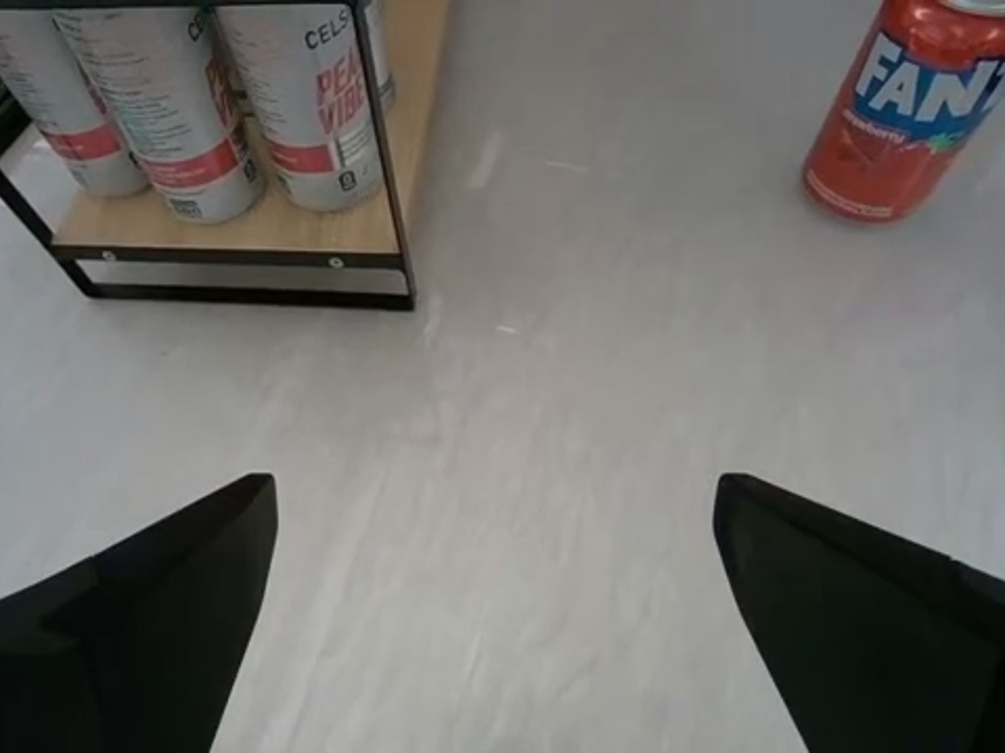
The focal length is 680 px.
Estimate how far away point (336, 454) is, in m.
0.336
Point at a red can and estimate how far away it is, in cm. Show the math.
Location: (949, 49)
Endpoints: (863, 48), (975, 130)
Span in pixels = √((975 - 863)² + (130 - 48)²) = 139 px
True span ≈ 6.4 cm
Depth = focal length × true span / span in pixels = 680 × 6.4 / 139 = 31.3 cm
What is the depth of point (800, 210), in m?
0.383
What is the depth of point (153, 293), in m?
0.393
